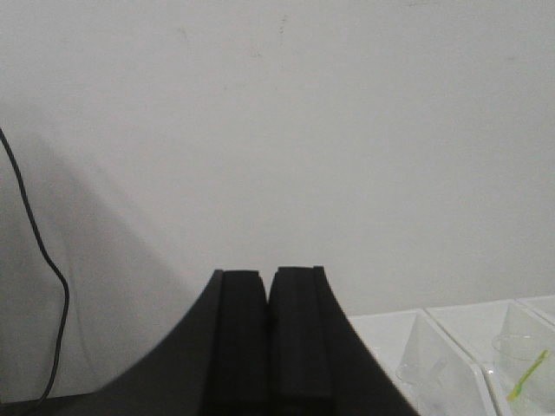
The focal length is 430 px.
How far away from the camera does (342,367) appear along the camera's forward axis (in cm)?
7.7

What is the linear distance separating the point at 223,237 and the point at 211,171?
122 millimetres

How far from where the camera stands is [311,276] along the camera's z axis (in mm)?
107

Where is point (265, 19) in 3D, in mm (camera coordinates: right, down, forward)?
(-9, -295, 728)

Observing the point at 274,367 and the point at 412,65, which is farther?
the point at 412,65

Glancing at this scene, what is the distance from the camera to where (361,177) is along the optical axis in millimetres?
777

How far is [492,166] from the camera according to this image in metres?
0.792

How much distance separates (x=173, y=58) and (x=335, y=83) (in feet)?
0.927

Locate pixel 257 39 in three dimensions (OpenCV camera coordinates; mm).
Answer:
(-24, -263, 732)

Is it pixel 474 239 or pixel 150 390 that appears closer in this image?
pixel 150 390

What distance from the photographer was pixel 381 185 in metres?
0.782

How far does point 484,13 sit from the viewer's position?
751 mm

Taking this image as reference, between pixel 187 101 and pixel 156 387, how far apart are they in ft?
2.329

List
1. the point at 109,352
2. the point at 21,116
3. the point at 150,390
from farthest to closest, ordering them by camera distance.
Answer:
1. the point at 109,352
2. the point at 21,116
3. the point at 150,390

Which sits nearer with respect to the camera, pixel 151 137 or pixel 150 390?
pixel 150 390

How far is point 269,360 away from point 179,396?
20 millimetres

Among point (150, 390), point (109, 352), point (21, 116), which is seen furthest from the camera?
point (109, 352)

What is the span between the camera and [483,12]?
750mm

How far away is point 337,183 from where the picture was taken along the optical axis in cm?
77.6

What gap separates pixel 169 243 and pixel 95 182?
16.6 cm

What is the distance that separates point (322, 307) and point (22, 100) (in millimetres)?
788

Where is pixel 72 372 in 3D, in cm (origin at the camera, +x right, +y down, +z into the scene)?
(-36.6, 32.9, 79.3)

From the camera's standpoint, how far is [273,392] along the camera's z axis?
7.3cm
